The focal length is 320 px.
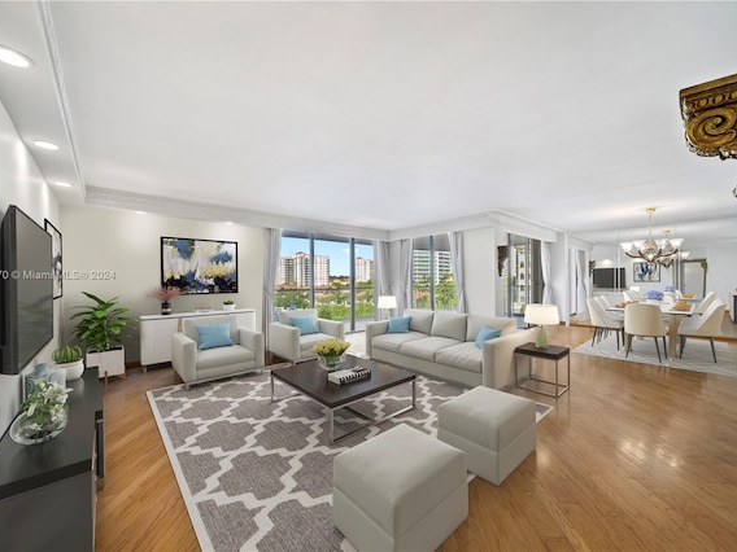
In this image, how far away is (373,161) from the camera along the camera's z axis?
343 cm

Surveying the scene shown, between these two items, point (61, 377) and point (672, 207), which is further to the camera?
point (672, 207)

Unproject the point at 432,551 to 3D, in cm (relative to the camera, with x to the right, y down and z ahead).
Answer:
(32, 138, 162)

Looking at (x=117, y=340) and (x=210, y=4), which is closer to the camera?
(x=210, y=4)

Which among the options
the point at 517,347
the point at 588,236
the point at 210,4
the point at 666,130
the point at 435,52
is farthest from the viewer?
the point at 588,236

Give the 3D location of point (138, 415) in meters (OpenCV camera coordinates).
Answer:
(-2.29, 1.39, 3.18)

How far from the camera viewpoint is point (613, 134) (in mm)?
2896

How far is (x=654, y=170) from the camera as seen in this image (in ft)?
12.8

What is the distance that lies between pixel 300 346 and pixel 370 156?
113 inches

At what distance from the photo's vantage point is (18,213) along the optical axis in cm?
172

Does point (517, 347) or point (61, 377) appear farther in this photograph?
point (517, 347)

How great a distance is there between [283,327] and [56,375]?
2747 millimetres

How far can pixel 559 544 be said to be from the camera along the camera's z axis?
1670 millimetres

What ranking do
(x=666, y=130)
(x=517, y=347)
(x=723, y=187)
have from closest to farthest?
(x=666, y=130)
(x=517, y=347)
(x=723, y=187)

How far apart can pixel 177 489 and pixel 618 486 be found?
2.88 metres

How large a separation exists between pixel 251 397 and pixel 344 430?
1362 millimetres

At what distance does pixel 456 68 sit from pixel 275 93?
3.87ft

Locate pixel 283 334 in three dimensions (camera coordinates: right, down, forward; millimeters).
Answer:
(-1280, 888, 4823)

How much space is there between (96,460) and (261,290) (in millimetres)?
4140

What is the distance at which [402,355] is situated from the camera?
4.53m

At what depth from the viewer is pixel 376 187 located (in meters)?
4.40

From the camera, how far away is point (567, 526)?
5.88 ft

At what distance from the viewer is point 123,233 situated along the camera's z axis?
4.73m
